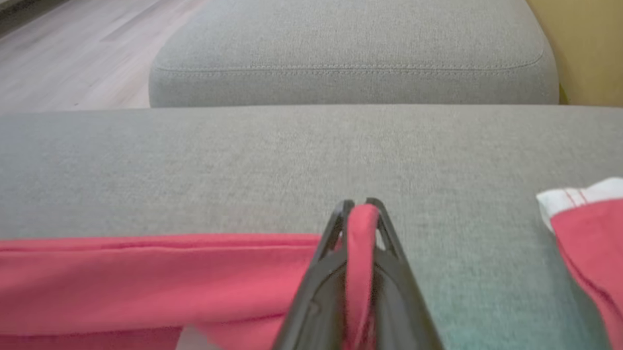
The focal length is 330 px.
1. What's the camera's distance to pixel column 141, row 115? A rough figure will do.
30 cm
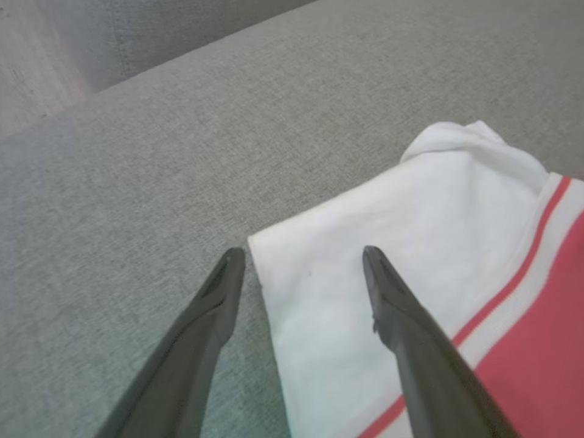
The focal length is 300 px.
2. What's the camera's distance to pixel column 300, row 99? A rough figure will do.
16 cm
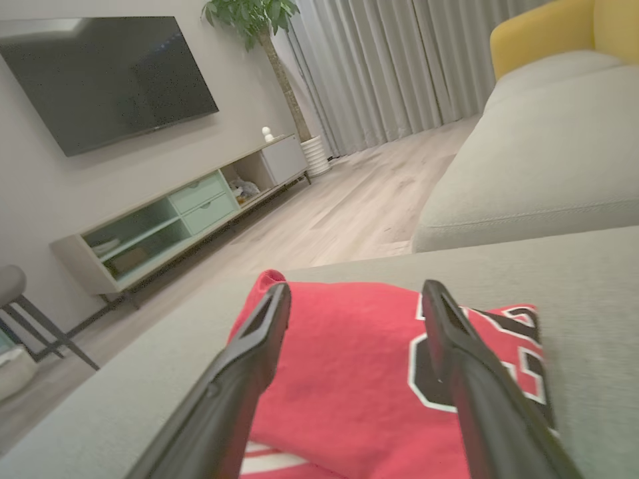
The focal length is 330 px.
3. What's the camera's distance to pixel column 525, row 141? A rough figure will do.
64 cm
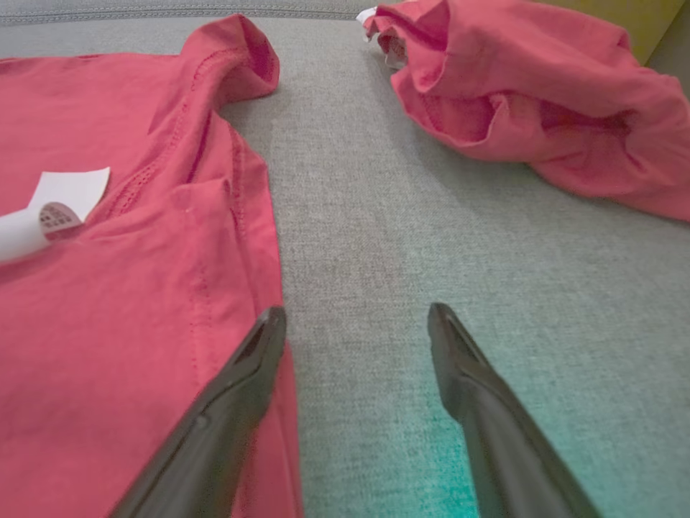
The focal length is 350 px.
4. What's the camera's distance to pixel column 256, row 407? A rough figure will do.
8 cm
